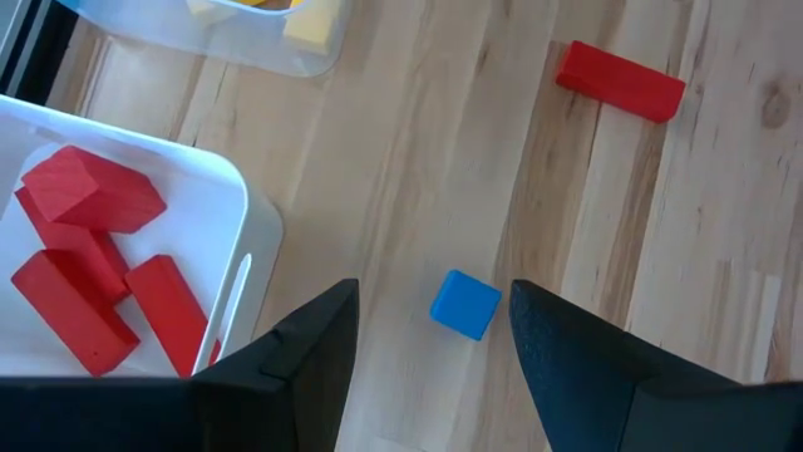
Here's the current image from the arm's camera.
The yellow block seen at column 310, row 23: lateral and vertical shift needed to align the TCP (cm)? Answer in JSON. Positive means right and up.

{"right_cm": -7.1, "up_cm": 9.2}

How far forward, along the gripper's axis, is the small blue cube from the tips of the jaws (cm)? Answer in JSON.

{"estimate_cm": 10.3}

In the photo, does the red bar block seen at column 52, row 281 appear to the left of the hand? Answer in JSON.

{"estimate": true}

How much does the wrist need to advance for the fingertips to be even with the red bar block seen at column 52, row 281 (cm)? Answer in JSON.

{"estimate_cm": 10.7}

